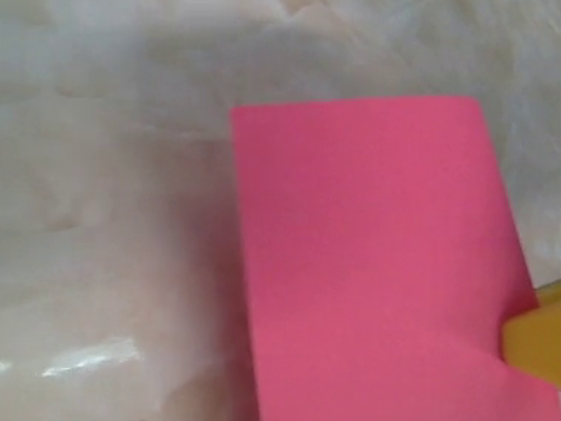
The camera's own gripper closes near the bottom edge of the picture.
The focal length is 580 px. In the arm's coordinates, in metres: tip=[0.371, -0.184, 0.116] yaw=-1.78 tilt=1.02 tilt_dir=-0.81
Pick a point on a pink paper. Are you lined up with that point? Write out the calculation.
Pink paper: at (387, 274)
Where the gripper would land, going straight down: (34, 396)
Gap right in the picture ≈ 0.083 m
Gap up in the picture ≈ 0.038 m
Picture right, in the arm's axes = (cos(yaw), sin(yaw)) = (cos(-1.78), sin(-1.78)) = (-0.208, -0.978)
Picture up, in the arm's axes = (-sin(yaw), cos(yaw)) = (0.978, -0.208)
Move = gap right · picture right + gap up · picture up = 0.083 · (-0.208, -0.978) + 0.038 · (0.978, -0.208) = (0.020, -0.089) m
Goal = tip + move = (0.371, -0.184) + (0.020, -0.089) = (0.391, -0.273) m
Distance to move = √(0.020² + (-0.089)²) = 0.091 m
Lined up (within 0.02 m)? 0.091 ≥ 0.02, so no
